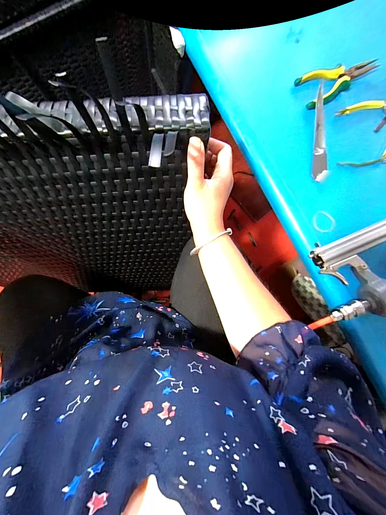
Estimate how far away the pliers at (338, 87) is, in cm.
42.2
